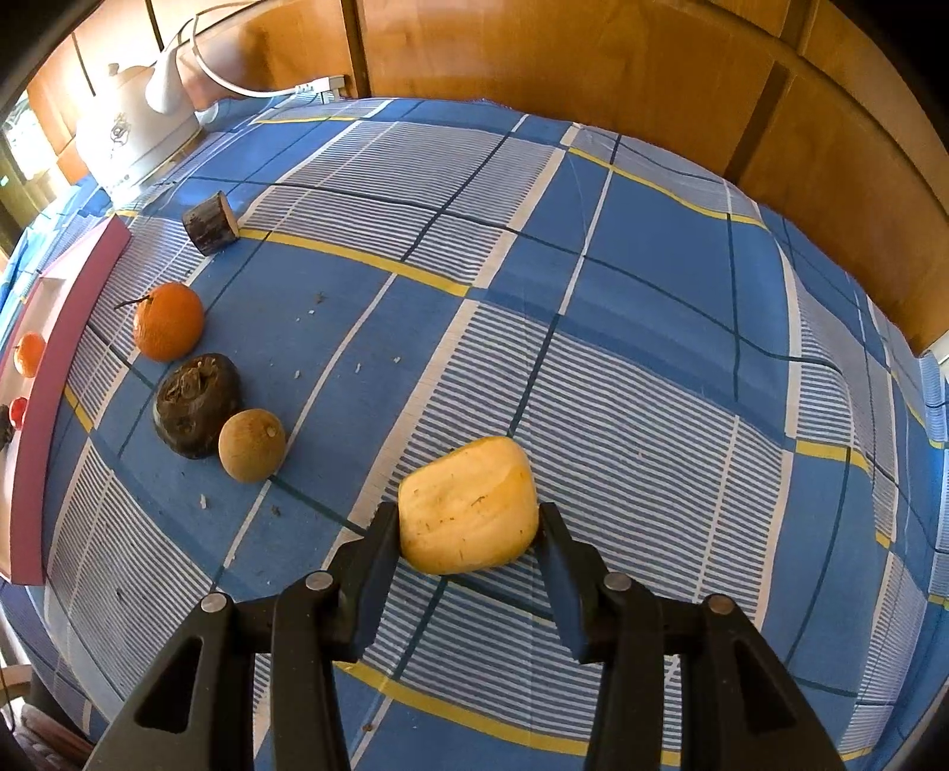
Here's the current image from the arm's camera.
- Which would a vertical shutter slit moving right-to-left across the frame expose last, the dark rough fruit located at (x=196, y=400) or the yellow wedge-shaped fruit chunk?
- the dark rough fruit
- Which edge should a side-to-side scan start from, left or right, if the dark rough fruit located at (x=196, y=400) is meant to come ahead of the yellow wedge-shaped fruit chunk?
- left
